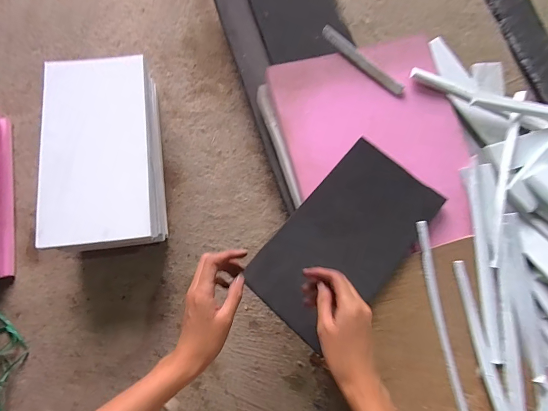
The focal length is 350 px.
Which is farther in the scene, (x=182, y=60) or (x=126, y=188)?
(x=182, y=60)

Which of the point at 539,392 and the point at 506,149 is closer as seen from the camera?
the point at 539,392

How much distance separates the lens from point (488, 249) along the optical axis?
50.9cm

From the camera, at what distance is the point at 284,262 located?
1.575 feet

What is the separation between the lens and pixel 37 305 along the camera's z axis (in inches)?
21.08

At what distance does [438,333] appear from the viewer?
0.480 meters

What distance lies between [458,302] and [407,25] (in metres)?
0.517

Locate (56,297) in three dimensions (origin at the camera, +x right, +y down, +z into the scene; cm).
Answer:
(-35.6, 15.0, 54.1)

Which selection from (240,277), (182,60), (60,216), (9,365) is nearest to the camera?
(240,277)

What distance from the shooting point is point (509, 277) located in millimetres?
499

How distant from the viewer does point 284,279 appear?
1.560ft

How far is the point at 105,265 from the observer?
0.562m

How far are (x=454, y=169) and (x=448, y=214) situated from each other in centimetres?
7.0

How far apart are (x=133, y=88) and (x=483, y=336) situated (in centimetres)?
60.7

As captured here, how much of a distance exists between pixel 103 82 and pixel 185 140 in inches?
6.39

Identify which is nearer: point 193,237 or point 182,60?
point 193,237

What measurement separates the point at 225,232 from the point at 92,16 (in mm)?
510

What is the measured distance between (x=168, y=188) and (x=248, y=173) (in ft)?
0.462

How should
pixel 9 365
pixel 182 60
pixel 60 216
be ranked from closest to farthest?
pixel 60 216 < pixel 9 365 < pixel 182 60

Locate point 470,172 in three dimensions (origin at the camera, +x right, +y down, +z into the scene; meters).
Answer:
(0.288, -0.049, 0.530)

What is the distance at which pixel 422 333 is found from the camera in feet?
1.573

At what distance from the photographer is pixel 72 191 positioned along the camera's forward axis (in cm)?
46.5

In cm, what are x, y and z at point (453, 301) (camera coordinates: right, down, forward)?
(24.3, 13.2, 48.9)
